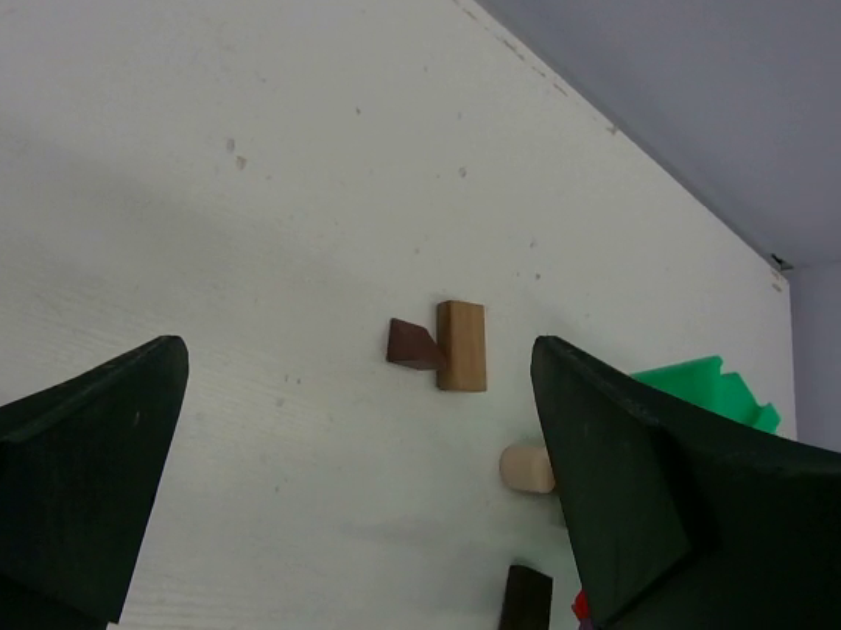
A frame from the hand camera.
**Question:** How far left or right of the fingertips is the dark block at (526, 599)?
A. left: 4.1 in
B. right: 4.1 in
**Answer:** B

**Question:** Can you see if the tan rectangular block at (463, 345) is left of the fingertips?
A. Yes
B. No
**Answer:** B

**Question:** Robot, is the tan short cylinder at (526, 467) under 20 in from your finger tips?
A. No
B. Yes
**Answer:** B

**Question:** Give the horizontal offset in the image from the fingertips to the dark brown wedge at (413, 345).
A. left: 1.1 in
B. right: 1.1 in
**Answer:** B

**Question:** With 2.1 in more along my pointing direction, would I still be short of the dark brown wedge at (413, 345)?
A. Yes
B. No
**Answer:** A

**Question:** How far to go forward till I'm level with the dark block at (526, 599)?
**Answer:** 0.6 in

